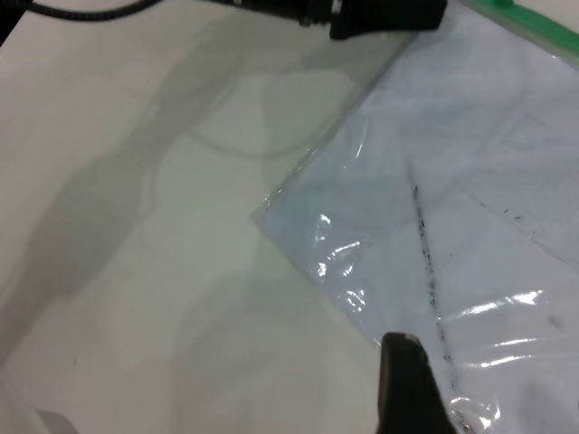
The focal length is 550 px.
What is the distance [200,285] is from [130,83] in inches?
9.45

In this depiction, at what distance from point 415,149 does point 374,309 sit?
0.378ft

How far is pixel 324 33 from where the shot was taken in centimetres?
45.6

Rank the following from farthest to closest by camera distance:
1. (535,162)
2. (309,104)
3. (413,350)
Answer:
(309,104)
(535,162)
(413,350)

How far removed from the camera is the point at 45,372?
484 mm

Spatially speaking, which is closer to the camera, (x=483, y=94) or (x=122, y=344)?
(x=483, y=94)

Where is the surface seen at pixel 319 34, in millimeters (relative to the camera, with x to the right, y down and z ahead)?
(29, -155, 458)

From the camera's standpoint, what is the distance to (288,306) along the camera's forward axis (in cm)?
39.4

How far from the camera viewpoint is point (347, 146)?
16.20 inches

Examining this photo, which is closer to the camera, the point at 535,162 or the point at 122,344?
the point at 535,162

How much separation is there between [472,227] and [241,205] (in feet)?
0.590

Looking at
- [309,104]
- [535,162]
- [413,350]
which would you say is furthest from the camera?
[309,104]

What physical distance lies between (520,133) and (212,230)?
238 mm

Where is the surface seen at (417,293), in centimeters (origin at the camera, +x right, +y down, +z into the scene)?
(8.5, 4.6, 35.3)

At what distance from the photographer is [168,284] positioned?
45.1 cm

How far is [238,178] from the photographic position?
1.481ft

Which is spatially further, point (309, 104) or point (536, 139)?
point (309, 104)

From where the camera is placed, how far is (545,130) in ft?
1.139

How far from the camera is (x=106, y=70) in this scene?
0.581 metres

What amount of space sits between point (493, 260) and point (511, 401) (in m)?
0.082

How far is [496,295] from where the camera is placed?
0.331m

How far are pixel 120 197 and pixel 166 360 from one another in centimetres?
16.4

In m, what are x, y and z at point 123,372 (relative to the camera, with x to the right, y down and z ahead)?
(-0.129, 0.122, 0.444)
